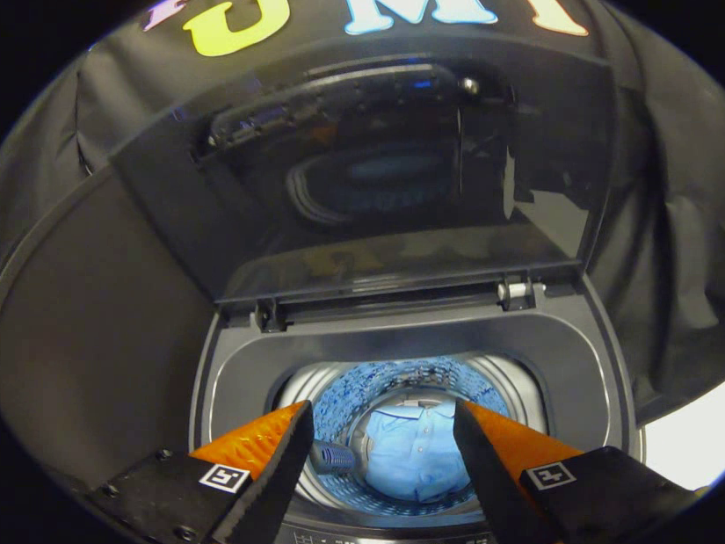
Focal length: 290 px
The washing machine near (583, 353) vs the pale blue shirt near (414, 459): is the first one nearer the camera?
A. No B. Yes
B

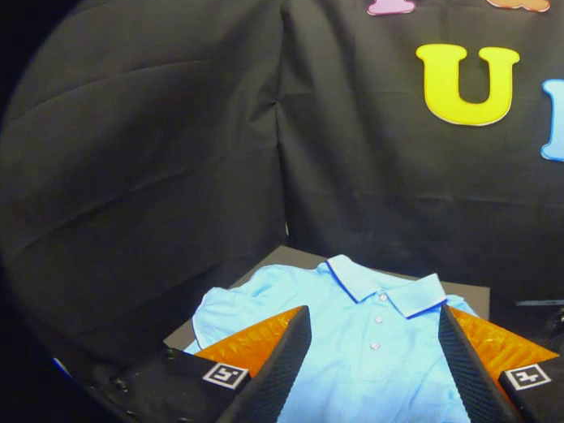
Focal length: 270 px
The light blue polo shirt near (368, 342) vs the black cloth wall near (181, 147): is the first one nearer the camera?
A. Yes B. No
A

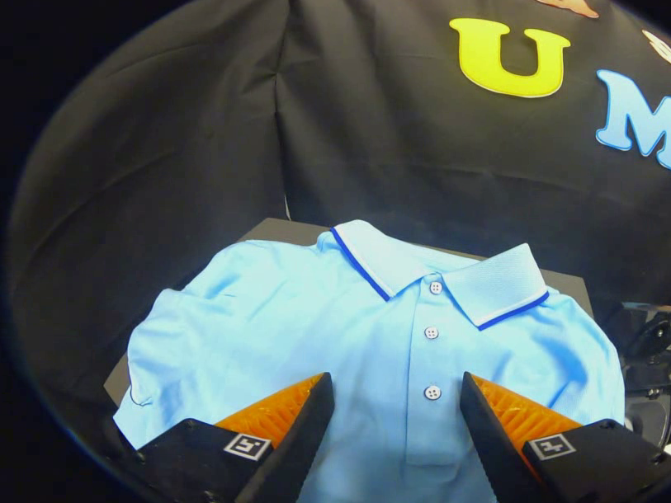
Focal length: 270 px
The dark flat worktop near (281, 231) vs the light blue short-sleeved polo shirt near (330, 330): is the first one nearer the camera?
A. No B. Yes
A

